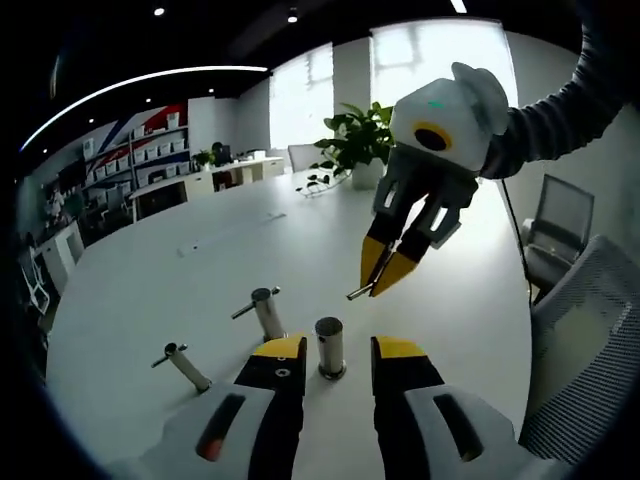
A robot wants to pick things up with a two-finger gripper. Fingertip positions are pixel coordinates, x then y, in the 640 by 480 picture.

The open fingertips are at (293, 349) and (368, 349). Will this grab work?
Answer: Yes

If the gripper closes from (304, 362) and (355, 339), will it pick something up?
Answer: Yes

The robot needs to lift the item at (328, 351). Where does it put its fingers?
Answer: [[304, 348], [357, 349]]

